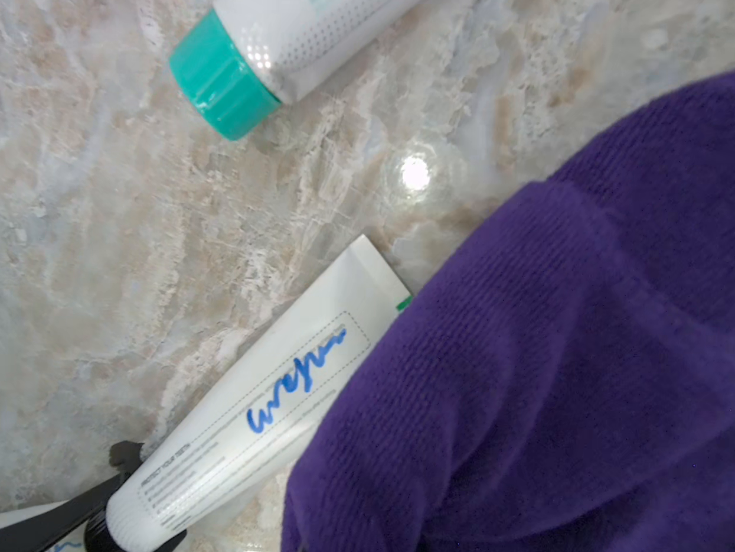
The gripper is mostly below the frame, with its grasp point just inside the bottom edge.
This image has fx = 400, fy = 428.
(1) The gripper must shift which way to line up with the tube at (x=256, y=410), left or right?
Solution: Left
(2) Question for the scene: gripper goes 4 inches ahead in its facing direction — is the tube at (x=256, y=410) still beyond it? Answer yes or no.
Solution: No
